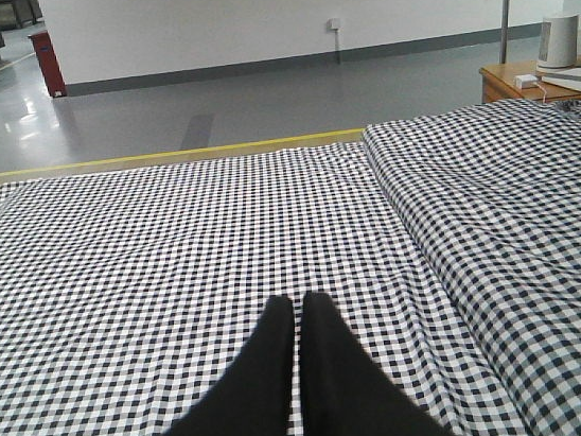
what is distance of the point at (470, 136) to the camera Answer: In this image, the depth of the point at (470, 136) is roughly 120.9 centimeters.
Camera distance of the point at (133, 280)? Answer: The image puts the point at (133, 280) at a depth of 98.3 centimeters.
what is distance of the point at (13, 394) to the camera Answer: From where the picture was taken, the point at (13, 394) is about 76.1 centimeters away.
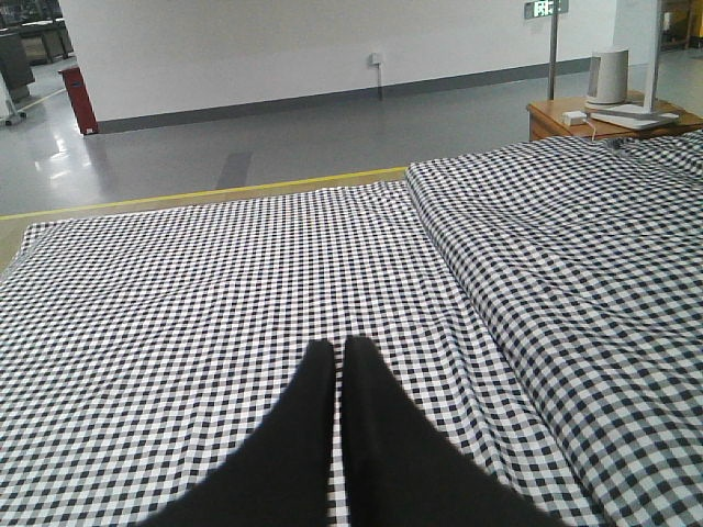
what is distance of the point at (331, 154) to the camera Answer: In this image, the depth of the point at (331, 154) is roughly 351.8 centimeters.
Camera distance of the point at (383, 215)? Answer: The image puts the point at (383, 215) at a depth of 128.7 centimeters.
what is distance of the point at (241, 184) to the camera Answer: From where the picture was taken, the point at (241, 184) is about 318.7 centimeters away.
